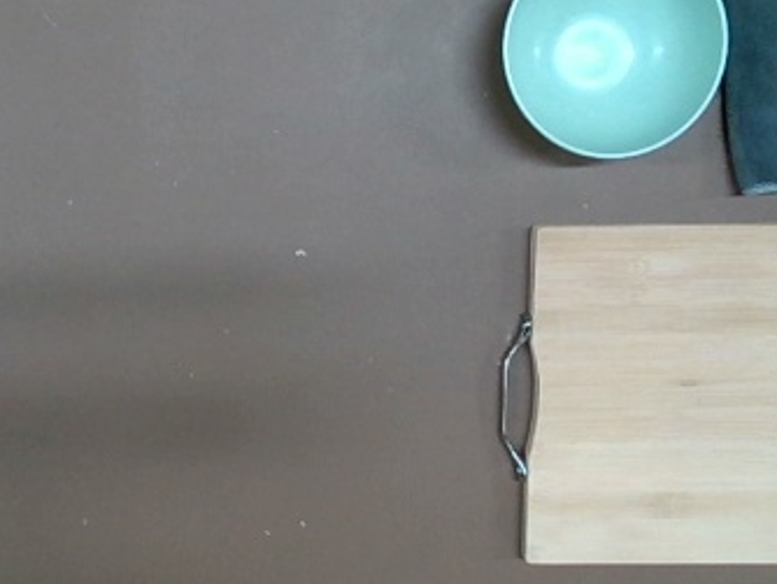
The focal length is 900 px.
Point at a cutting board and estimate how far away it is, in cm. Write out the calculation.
Pixel: (750, 392)
Endpoints: (774, 224), (774, 564)
Apparent size = 564 - 224 = 340 px
Physical size ≈ 23.8 cm
Depth = focal length × physical size / apparent size = 900 × 23.8 / 340 = 63.0 cm
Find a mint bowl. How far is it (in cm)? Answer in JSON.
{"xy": [615, 43], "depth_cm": 57.0}
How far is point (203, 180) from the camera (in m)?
0.603
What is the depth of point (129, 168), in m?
0.603
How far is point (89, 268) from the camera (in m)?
0.614
